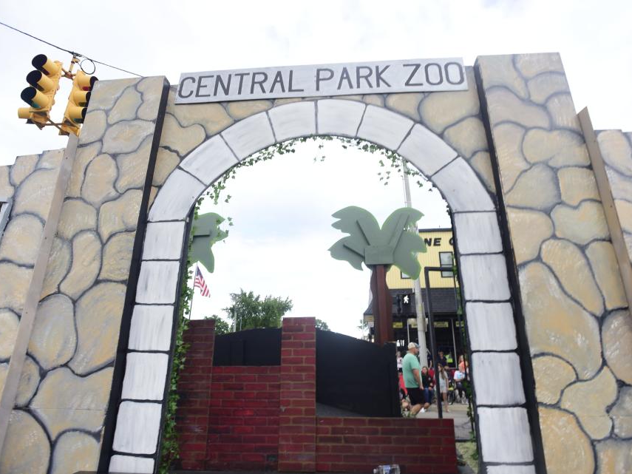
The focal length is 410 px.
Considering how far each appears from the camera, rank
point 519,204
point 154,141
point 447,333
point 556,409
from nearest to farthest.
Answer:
point 556,409
point 519,204
point 154,141
point 447,333

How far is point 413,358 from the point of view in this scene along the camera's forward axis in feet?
19.9

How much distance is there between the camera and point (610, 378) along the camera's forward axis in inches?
95.1

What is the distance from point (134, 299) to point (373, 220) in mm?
5429

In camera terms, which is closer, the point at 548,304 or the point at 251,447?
the point at 548,304

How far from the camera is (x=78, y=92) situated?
16.0 ft

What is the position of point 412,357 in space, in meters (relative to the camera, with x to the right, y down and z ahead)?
(1.45, 1.79, 6.10)

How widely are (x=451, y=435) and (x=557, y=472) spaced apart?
214 centimetres

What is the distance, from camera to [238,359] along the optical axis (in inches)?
242

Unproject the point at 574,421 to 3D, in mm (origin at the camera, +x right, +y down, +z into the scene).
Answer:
(1504, 1073, 2357)

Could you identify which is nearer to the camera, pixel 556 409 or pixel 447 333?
pixel 556 409

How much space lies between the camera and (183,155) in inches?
134

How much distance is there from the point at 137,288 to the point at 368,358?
3.56m

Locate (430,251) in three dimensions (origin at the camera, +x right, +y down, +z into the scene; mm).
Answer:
(5032, 649, 17928)

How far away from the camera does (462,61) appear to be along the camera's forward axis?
3457 mm

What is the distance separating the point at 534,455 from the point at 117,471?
8.55 ft

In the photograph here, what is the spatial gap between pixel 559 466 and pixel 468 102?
2600 millimetres

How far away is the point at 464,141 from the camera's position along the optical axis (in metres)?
3.19

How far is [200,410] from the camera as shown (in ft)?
15.3

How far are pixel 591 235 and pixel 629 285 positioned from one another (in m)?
0.38

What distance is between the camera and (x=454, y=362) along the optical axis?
17.6 m

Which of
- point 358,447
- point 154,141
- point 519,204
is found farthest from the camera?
point 358,447

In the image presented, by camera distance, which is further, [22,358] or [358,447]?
[358,447]
